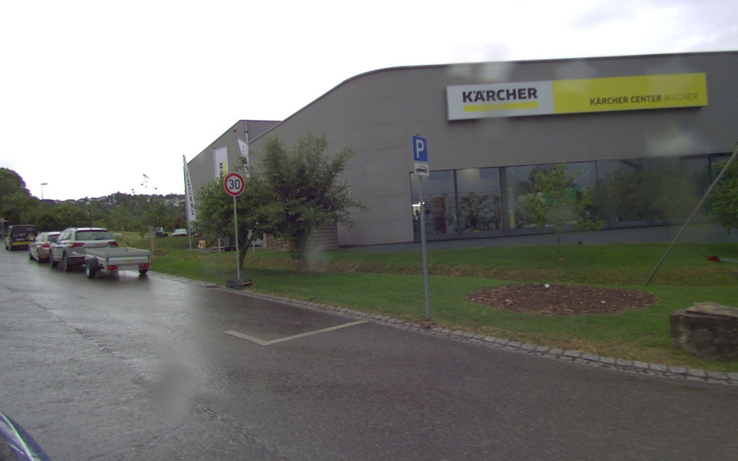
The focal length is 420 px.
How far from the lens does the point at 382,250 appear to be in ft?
62.8

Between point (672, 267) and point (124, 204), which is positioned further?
point (124, 204)

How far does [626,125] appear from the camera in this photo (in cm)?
1978

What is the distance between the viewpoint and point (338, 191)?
13.8m

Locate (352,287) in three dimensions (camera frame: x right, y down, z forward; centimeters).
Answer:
(-41, 134, 1029)

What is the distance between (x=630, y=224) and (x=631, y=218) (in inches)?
13.5

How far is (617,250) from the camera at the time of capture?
663 inches

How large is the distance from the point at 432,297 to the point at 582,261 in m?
8.34

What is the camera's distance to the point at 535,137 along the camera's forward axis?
1947 cm

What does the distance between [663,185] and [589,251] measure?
22.7 ft

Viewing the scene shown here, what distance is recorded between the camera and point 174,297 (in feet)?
32.5

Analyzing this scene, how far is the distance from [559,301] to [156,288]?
395 inches

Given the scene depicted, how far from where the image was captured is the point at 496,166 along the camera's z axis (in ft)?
63.2

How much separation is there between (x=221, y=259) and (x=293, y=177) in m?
11.0

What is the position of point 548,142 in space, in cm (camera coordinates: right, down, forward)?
(813, -391, 1953)

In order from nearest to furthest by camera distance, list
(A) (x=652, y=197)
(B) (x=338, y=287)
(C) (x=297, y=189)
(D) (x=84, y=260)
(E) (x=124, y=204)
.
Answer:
(B) (x=338, y=287), (C) (x=297, y=189), (D) (x=84, y=260), (E) (x=124, y=204), (A) (x=652, y=197)

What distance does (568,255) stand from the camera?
52.1 ft

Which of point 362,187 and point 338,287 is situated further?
point 362,187

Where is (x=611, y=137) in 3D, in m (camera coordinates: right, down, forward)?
(11.04, -4.12, 19.72)

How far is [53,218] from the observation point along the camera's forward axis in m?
34.5

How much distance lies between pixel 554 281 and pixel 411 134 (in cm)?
675

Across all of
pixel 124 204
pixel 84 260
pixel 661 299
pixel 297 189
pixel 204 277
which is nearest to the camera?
pixel 661 299
